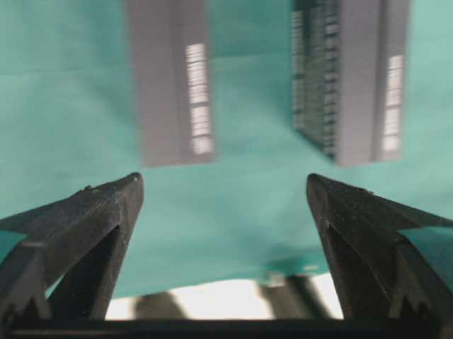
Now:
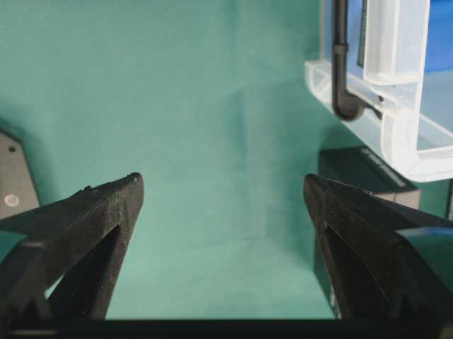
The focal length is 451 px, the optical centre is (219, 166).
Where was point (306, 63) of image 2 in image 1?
out of view
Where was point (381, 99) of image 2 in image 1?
out of view
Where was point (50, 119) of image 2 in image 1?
out of view
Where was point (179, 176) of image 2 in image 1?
out of view
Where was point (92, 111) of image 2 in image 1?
out of view
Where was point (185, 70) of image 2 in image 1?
out of view
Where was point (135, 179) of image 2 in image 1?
on the gripper
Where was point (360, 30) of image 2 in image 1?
out of view
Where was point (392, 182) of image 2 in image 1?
out of view
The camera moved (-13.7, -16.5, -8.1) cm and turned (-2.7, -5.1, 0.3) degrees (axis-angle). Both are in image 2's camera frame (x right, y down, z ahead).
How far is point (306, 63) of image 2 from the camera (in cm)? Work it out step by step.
Match in image 1: out of view, so can't triangulate
Depth by eye ≈ 37.5 cm
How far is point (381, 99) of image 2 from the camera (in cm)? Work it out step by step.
Match in image 1: out of view, so can't triangulate
Depth by eye ≈ 25.5 cm
